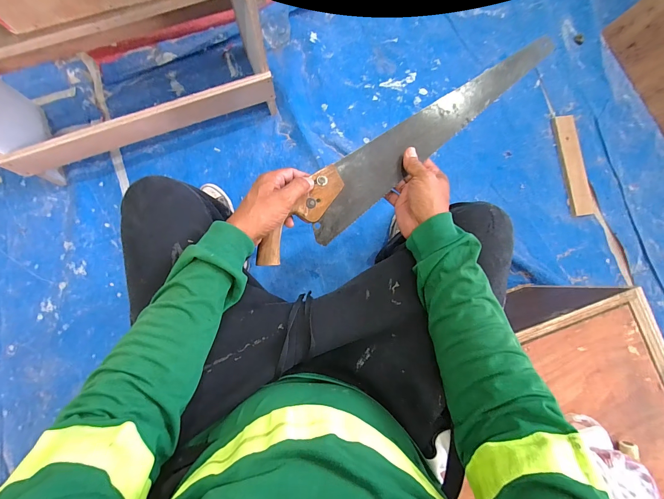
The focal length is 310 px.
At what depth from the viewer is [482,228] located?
421mm

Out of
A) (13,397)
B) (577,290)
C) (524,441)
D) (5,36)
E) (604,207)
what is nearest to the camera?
(524,441)

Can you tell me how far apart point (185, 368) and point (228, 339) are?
6.9 cm

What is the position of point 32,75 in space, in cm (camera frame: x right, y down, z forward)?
(-87.7, -50.9, 89.4)

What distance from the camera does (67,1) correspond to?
1.534 feet

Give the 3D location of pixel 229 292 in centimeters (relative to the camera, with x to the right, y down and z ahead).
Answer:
(-13.9, 5.8, 41.4)

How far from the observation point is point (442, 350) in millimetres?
384

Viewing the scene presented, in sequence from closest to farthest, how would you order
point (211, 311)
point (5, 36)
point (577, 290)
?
point (211, 311) → point (5, 36) → point (577, 290)

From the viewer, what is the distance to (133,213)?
0.397 meters

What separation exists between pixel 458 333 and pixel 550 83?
109.4 centimetres

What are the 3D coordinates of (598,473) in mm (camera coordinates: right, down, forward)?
(407, 341, 466)

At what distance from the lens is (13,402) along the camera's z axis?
829 millimetres

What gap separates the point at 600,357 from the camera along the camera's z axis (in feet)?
1.982

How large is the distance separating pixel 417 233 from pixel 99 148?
842mm

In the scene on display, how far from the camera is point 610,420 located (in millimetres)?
603

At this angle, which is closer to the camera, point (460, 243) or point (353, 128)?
point (460, 243)

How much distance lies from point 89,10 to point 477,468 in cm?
83.3

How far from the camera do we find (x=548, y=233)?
3.151 feet

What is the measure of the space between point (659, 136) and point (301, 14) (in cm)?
125.1

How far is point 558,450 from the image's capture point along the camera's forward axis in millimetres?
283

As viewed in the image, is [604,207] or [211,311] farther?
[604,207]

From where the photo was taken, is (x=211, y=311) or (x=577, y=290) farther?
(x=577, y=290)

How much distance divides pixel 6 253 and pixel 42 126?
0.370 metres
